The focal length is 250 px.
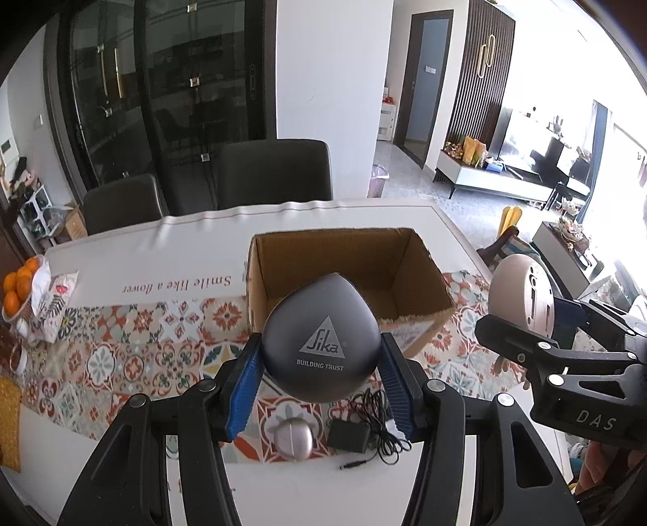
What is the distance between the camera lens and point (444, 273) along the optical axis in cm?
49.7

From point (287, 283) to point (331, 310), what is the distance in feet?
0.977

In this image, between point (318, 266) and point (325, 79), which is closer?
point (318, 266)

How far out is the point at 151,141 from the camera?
1.102 metres

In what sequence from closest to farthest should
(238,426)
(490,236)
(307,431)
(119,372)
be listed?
(238,426)
(307,431)
(119,372)
(490,236)

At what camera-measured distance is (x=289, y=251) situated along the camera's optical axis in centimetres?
34.1

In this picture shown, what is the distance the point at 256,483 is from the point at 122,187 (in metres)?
0.829

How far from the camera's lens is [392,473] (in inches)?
9.79

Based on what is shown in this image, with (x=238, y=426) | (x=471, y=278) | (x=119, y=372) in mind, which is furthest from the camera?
(x=471, y=278)

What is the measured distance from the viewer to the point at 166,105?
977 mm

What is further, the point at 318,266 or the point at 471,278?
the point at 471,278

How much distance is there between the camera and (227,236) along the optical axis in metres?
0.545

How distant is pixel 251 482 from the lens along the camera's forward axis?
0.767 ft

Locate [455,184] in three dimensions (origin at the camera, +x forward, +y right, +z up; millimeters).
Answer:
(2050, 1313, 883)

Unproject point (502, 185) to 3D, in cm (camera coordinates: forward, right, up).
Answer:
(208.4, 201.8, 99.3)

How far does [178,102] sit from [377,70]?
1131 millimetres

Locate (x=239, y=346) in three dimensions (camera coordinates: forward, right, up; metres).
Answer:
(0.371, -0.130, -0.114)

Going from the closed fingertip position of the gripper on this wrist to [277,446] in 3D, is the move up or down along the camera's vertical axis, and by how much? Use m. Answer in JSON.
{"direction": "down", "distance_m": 0.182}

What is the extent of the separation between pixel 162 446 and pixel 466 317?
0.501 meters

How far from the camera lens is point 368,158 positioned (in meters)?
1.416

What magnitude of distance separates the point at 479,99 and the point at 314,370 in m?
2.910

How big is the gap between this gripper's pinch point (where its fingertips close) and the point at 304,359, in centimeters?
3.6

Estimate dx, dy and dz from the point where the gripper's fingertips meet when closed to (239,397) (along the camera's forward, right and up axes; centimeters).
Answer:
(-5.6, -2.8, -0.7)

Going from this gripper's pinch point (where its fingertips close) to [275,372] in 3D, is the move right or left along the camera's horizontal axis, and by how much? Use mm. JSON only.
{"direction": "left", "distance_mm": 19}

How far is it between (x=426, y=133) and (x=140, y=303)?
3896 mm

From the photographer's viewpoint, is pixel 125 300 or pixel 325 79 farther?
pixel 325 79

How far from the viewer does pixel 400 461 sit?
260 mm
